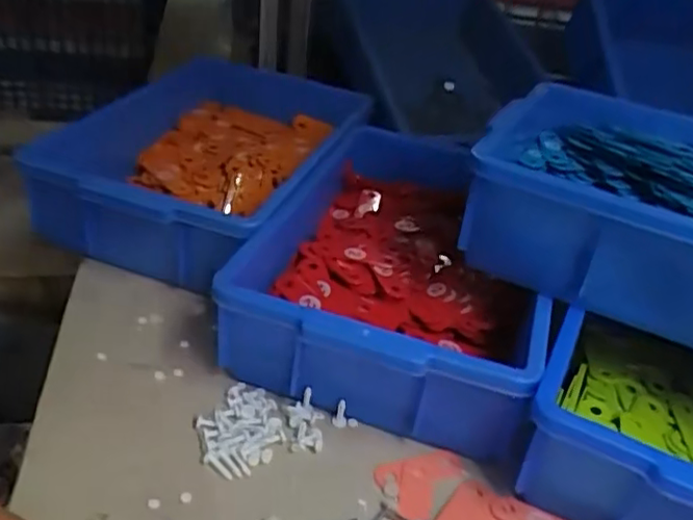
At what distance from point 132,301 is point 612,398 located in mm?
423

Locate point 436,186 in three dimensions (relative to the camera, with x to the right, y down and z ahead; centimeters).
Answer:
(9.8, -8.0, 73.4)

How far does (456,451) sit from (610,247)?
187 millimetres

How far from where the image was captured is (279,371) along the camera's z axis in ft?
1.69

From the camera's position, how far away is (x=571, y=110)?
661mm

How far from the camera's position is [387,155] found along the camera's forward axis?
2.392 ft

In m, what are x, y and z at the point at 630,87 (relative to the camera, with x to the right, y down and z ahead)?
(0.389, -0.236, 0.929)

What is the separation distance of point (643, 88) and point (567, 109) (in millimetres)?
344

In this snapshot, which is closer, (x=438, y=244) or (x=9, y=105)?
(x=438, y=244)

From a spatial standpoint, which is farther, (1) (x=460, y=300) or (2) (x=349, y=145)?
(2) (x=349, y=145)

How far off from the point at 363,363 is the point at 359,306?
0.321 ft

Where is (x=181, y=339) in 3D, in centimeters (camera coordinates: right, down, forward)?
(-13.8, 6.6, 56.5)

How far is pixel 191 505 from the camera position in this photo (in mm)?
444

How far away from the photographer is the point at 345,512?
45.5cm

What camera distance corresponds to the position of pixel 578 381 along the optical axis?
1.824 ft

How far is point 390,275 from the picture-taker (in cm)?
60.7

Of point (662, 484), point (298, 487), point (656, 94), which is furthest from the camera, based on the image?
point (656, 94)

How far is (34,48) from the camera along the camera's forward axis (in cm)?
118.5

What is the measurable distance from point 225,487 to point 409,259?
0.27 metres

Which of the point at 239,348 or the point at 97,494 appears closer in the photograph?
the point at 97,494

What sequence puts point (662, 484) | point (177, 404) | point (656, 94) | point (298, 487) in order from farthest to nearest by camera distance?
point (656, 94), point (177, 404), point (298, 487), point (662, 484)

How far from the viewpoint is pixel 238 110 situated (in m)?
0.78

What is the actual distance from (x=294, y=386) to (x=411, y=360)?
0.12 m
